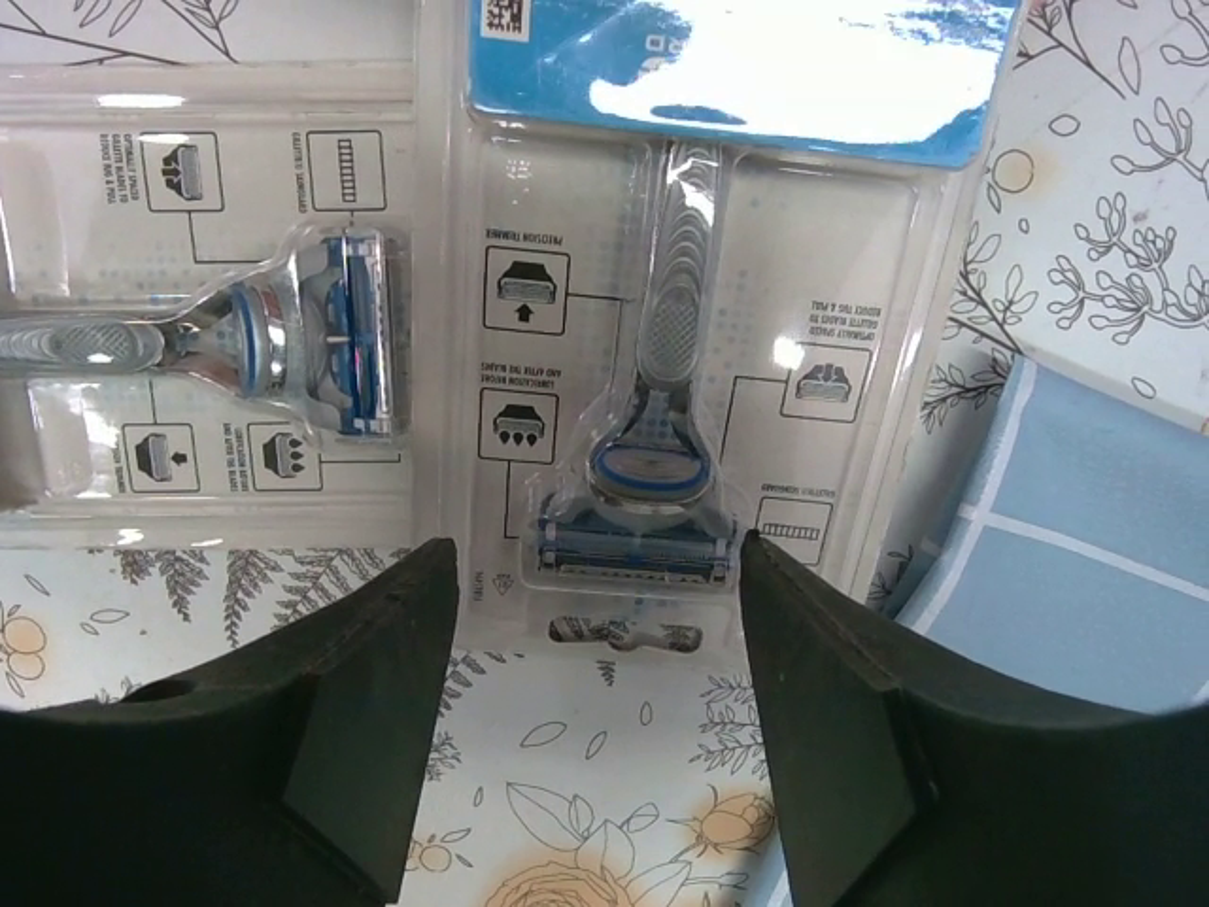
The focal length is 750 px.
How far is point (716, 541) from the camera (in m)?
0.15
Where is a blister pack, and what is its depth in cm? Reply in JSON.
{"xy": [699, 237], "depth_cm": 14.4}
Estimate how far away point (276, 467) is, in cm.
17.1
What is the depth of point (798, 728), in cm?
10.8
